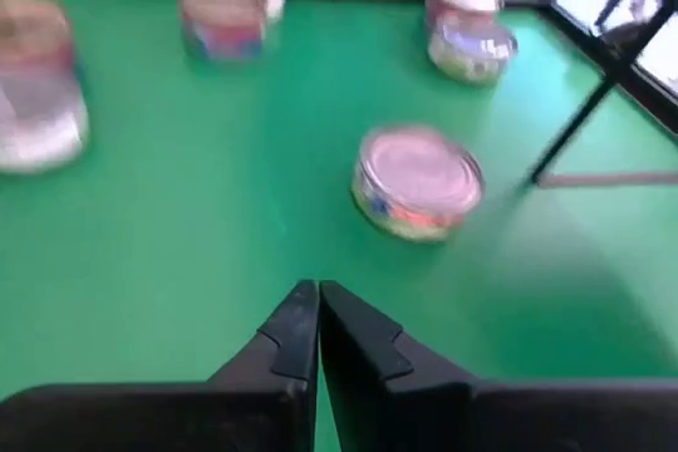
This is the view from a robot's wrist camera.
Check whether the width of the silver lid is under 0.1 m. Format: JSON
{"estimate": true}
The silver lid is how far from the camera in m? A rough figure will do. Format: JSON
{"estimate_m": 0.27}
